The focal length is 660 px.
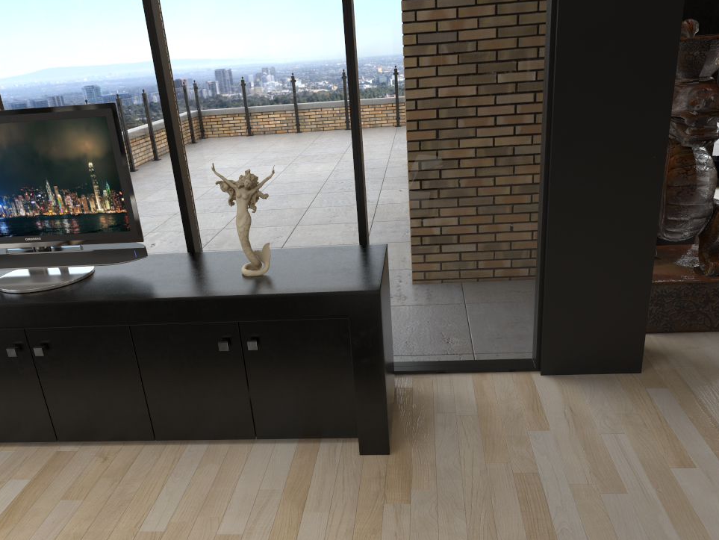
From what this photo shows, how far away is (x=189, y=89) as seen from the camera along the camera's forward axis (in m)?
3.10

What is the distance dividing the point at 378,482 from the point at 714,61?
8.76 feet

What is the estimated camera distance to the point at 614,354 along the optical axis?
322 cm

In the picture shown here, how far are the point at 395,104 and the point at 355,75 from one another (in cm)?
22

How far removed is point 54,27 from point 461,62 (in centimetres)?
181

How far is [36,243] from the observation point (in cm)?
287

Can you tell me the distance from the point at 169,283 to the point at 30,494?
3.39 ft

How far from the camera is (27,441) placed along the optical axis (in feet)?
9.69

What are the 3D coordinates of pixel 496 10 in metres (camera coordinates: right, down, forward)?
(0.58, -1.08, 2.89)

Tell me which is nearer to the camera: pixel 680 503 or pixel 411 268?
pixel 680 503

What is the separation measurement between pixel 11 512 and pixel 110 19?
83.9 inches

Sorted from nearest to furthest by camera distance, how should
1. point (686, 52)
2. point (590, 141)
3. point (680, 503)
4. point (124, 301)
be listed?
1. point (680, 503)
2. point (124, 301)
3. point (590, 141)
4. point (686, 52)

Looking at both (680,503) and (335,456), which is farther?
(335,456)

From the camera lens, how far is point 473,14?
290 cm

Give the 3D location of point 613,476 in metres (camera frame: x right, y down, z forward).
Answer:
(0.98, 0.79, 2.48)

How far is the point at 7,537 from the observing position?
2.37 metres

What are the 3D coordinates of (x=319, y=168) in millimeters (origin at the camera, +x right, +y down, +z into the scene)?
(-189, -473, 3160)

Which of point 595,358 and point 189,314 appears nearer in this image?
point 189,314

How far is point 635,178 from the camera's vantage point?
2954 millimetres

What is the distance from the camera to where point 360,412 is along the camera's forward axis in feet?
8.73

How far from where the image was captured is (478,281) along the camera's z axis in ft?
10.7

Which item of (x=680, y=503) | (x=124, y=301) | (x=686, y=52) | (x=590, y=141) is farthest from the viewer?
(x=686, y=52)

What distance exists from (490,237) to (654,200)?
2.39ft
